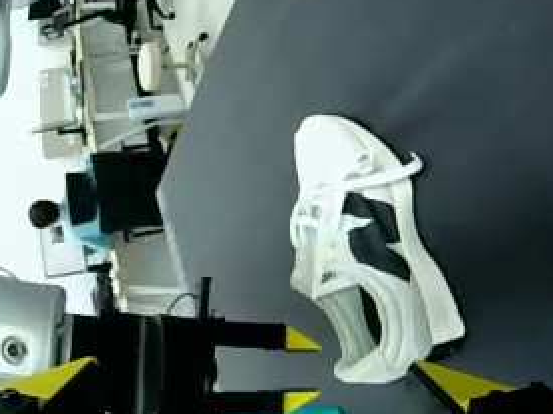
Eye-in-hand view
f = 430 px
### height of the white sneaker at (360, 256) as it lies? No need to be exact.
~107 millimetres

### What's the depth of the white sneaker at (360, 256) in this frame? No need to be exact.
~368 millimetres

